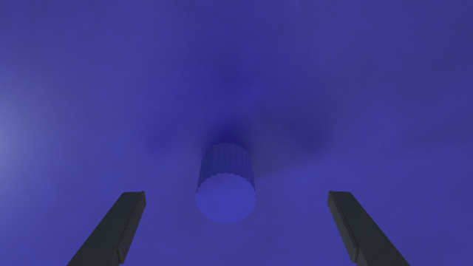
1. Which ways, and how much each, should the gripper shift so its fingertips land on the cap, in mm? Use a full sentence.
The arm brings its fingertips to the cap by translating the gripper 4 millimeters left, 9 millimeters up and 5 millimeters back.
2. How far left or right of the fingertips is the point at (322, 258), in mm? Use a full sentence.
The sideways correction needed to align the end effector with the point at (322, 258) is 45 millimeters right.
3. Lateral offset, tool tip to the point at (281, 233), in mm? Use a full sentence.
Compared with the fingertips, the point at (281, 233) sits off to the side by 23 millimeters right.
